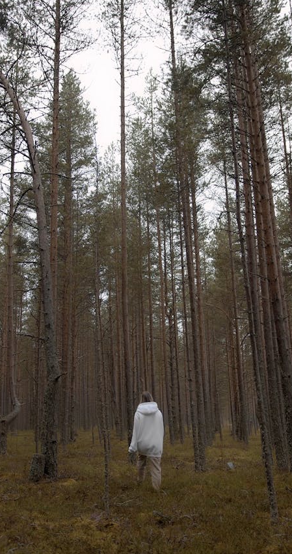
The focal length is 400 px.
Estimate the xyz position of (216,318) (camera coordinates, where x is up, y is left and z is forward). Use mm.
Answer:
(-2709, -4607, 26328)

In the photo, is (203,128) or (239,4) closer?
(239,4)

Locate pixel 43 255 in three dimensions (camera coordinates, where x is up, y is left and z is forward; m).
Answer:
(0.47, 2.25, 8.78)

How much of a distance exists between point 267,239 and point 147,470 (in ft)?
20.1

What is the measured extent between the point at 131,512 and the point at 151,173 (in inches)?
515

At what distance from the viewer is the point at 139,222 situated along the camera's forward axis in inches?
788

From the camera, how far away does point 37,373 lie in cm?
1363

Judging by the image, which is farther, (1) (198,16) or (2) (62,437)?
(2) (62,437)

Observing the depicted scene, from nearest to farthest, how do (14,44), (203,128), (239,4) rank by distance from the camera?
(239,4) → (14,44) → (203,128)

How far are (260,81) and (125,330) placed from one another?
7990mm

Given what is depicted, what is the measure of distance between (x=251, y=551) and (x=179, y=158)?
9863 millimetres

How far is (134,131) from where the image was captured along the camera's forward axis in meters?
18.9

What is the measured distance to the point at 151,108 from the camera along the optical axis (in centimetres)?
2022

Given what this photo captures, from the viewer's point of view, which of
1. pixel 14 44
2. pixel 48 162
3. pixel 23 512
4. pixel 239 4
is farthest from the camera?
pixel 48 162

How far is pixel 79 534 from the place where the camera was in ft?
16.1

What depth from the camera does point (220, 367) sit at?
122 ft

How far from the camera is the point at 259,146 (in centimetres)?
954

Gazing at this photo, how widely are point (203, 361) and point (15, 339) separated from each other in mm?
13994

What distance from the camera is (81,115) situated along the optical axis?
16.8 m

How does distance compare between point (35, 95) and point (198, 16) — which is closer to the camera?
point (198, 16)

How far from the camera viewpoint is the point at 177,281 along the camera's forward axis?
81.2ft

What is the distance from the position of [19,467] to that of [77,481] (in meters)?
2.95

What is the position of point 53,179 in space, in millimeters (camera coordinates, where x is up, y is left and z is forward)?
(2884, 2759, 11834)
